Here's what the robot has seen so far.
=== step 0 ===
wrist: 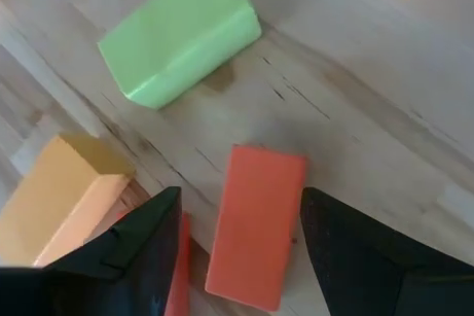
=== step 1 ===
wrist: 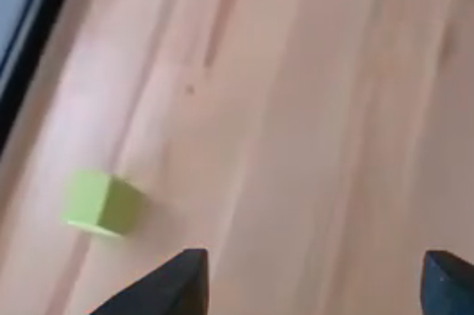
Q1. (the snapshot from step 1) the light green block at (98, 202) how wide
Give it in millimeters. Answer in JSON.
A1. {"answer_mm": 47}

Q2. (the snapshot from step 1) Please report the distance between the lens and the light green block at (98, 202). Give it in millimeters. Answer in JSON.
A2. {"answer_mm": 329}

